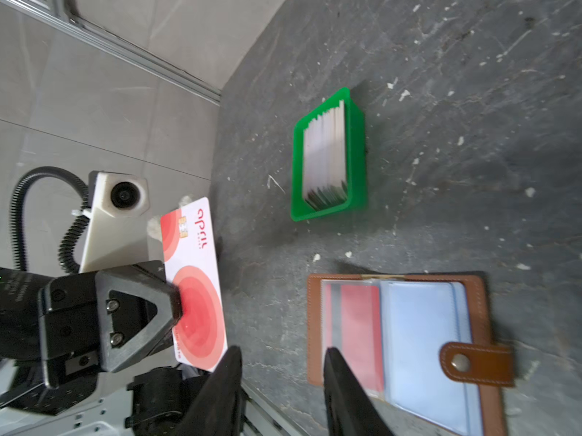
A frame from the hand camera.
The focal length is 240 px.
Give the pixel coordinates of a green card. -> Not found.
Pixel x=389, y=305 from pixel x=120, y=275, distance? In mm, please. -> 217 mm.
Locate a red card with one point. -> x=357, y=327
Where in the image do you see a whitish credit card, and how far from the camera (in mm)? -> x=198, y=295, 133 mm
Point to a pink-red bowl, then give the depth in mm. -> Not visible.
